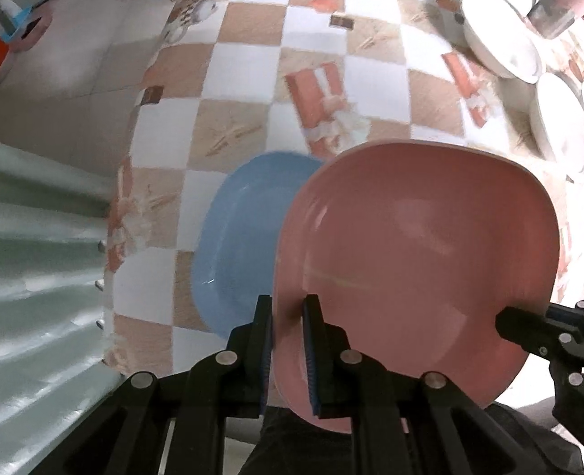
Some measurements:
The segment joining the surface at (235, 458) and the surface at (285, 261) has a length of 716 mm.
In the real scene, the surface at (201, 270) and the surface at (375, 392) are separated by 143 mm, point to point.
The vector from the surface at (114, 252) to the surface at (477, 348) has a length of 286 mm.
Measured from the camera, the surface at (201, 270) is 178 mm away.
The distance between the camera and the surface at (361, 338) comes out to 138 mm.
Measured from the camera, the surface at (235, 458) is 539 mm away.
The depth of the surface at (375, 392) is 63 mm.
